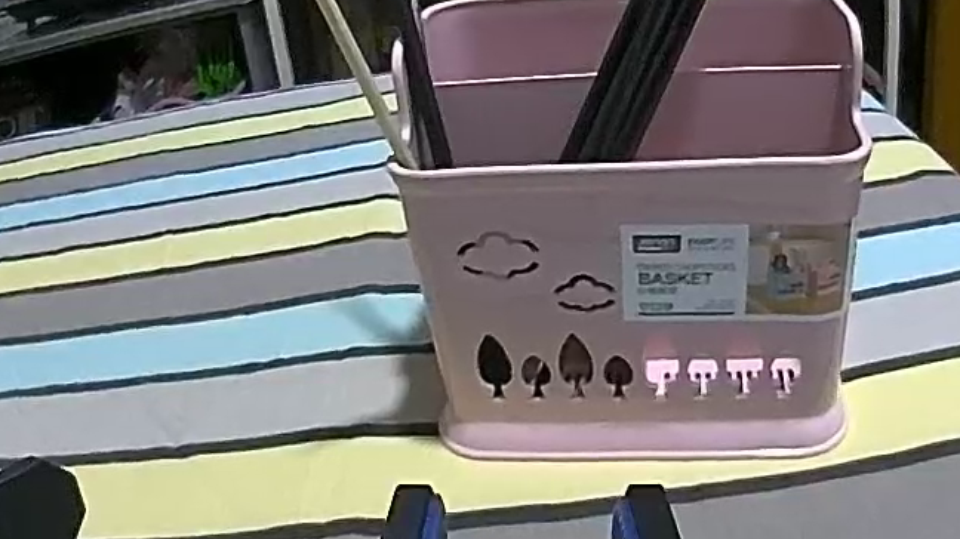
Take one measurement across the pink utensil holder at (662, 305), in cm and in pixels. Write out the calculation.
Real span ≈ 13.7 cm
Edge pixels: (407, 227), (855, 217)
Apparent span = √((855 - 407)² + (227 - 217)²) = 448 px
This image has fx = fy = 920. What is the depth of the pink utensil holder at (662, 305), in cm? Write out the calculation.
Depth = focal length · real span / apparent span = 920 · 13.7 / 448 = 28.1 cm
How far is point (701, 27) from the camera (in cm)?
32.4
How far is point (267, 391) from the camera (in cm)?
37.1
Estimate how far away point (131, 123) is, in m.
0.744
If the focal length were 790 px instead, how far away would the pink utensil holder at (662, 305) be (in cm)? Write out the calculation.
Depth = focal length · real span / apparent span = 790 · 13.7 / 448 = 24.2 cm
